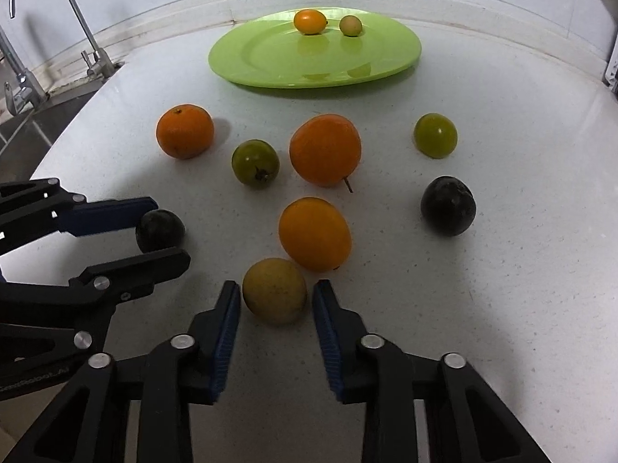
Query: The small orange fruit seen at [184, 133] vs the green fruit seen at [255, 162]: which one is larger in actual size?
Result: The small orange fruit.
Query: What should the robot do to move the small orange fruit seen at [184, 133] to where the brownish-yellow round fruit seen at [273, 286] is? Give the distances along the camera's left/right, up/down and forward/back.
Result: Right 6.0 cm / down 8.2 cm / back 6.7 cm.
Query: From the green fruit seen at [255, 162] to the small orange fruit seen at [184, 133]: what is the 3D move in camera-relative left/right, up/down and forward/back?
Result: Left 5.0 cm / up 2.5 cm / forward 2.3 cm.
